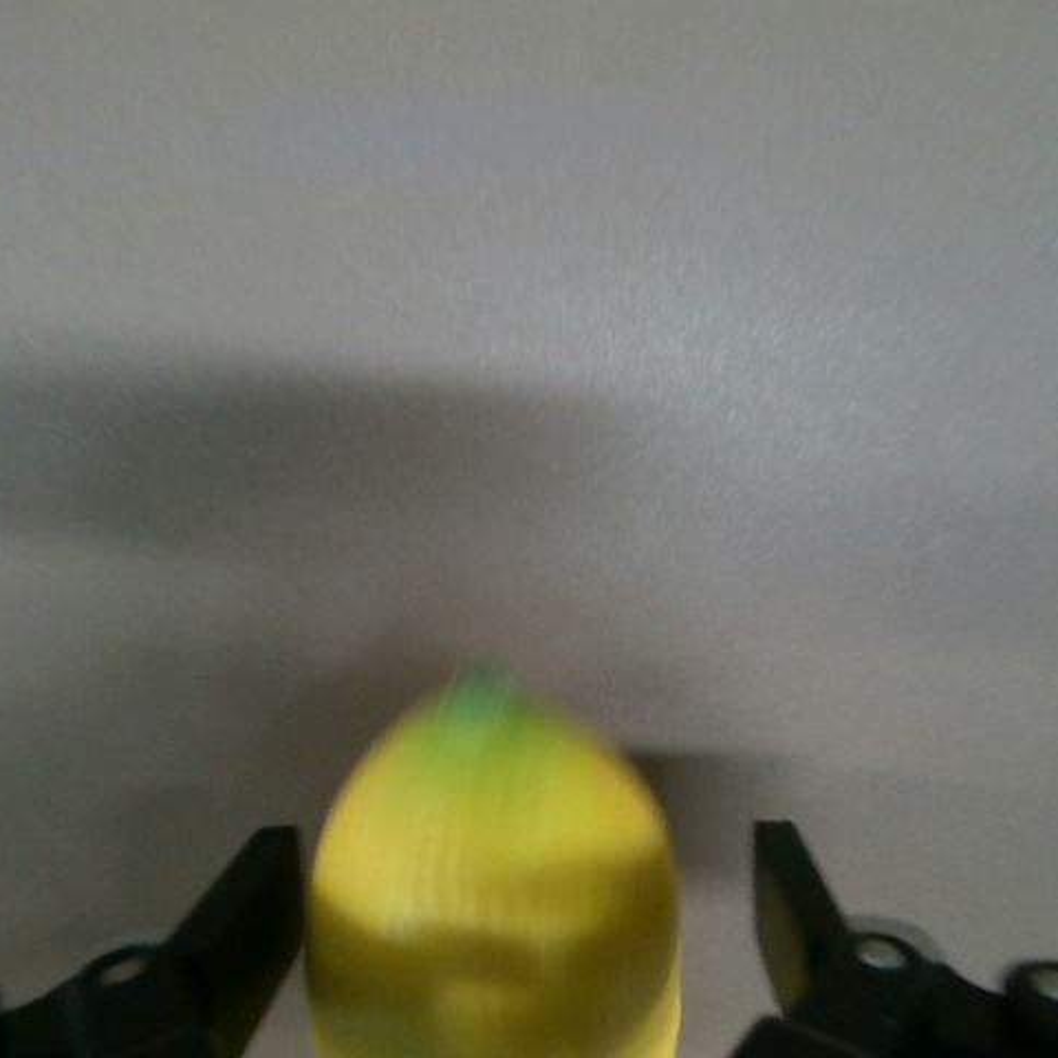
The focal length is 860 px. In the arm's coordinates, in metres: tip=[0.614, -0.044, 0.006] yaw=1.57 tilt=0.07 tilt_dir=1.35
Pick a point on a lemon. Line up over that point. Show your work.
Lemon: at (494, 913)
Going straight down, the gripper lands at: (529, 842)
Offset right in the picture ≈ -0.006 m
Offset up in the picture ≈ 0.011 m, ignoring height (the point only appears below the landing spot because of the viewpoint)
Picture right, in the arm's axes = (cos(yaw), sin(yaw)) = (cos(1.57), sin(1.57)) = (0.001, 1.000)
Picture up, in the arm's axes = (-sin(yaw), cos(yaw)) = (-1.000, 0.001)
Move = offset right × picture right + offset up × picture up = -0.006 × (0.001, 1.000) + 0.011 × (-1.000, 0.001) = (-0.011, -0.006) m
Goal = tip + move = (0.614, -0.044) + (-0.011, -0.006) = (0.603, -0.050) m
Length of the move = √((-0.011)² + (-0.006)²) = 0.013 m
Lined up to begin with (within 0.02 m)? 0.013 < 0.02, so yes
